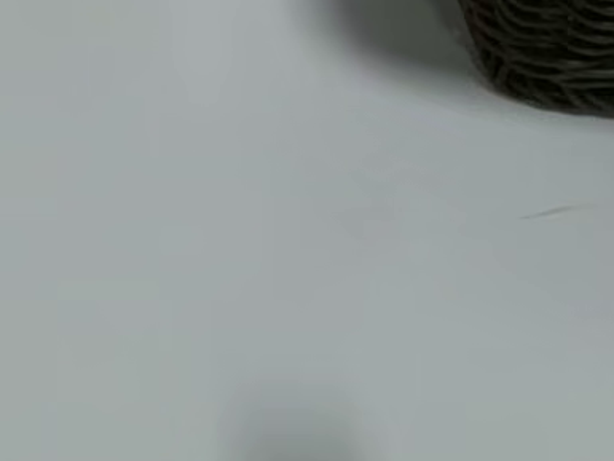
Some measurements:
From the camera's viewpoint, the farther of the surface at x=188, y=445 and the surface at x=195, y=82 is the surface at x=195, y=82.
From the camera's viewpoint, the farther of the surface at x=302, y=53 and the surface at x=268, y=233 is the surface at x=302, y=53.
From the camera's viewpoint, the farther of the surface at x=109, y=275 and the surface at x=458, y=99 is the surface at x=458, y=99.
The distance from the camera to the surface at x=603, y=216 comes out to 31 cm.
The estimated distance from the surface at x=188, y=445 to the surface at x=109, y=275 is 5 cm.
